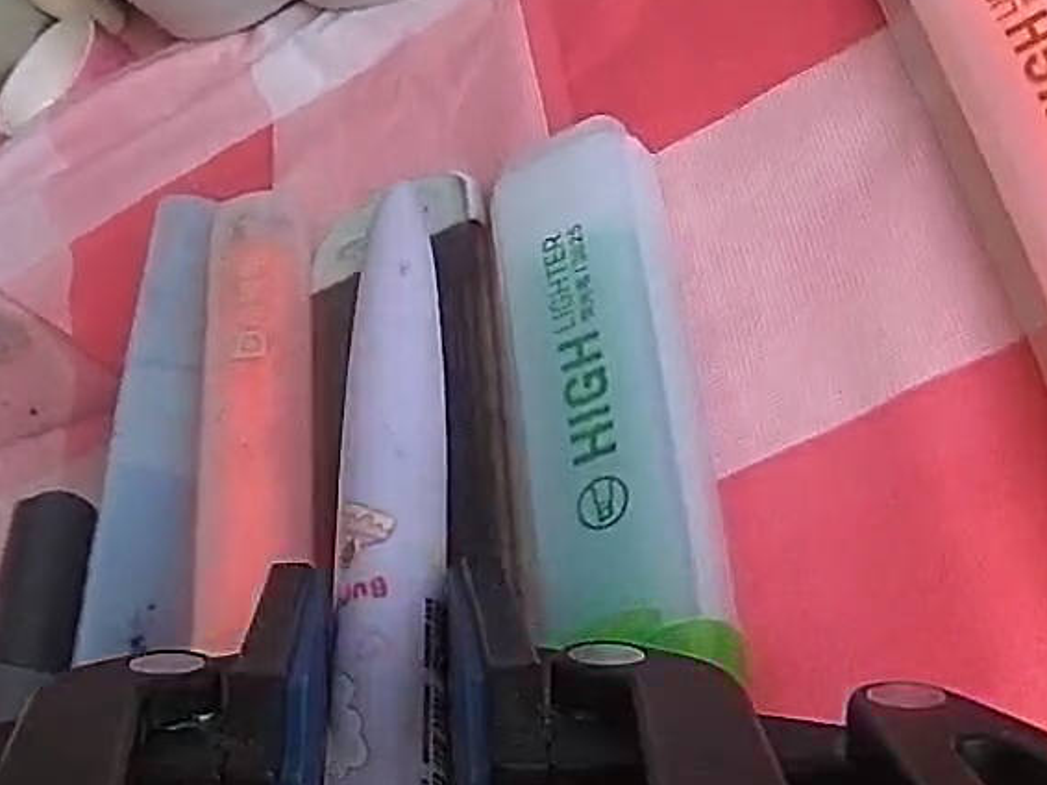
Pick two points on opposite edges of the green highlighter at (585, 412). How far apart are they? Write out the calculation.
Real size ≈ 2.4 cm
Opposite edges: (513, 425), (693, 395)
Size in the image = √((693 - 513)² + (425 - 395)²) = 182 px
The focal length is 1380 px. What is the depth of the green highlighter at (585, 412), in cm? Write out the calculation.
Distance from the camera = focal length × real size / size in the image = 1380 × 2.4 / 182 = 18.2 cm
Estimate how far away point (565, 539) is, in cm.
16.5
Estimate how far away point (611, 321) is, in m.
0.178
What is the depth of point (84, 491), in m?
0.252
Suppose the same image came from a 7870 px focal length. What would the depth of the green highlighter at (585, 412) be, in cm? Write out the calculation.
Distance from the camera = focal length × real size / size in the image = 7870 × 2.4 / 182 = 103.8 cm
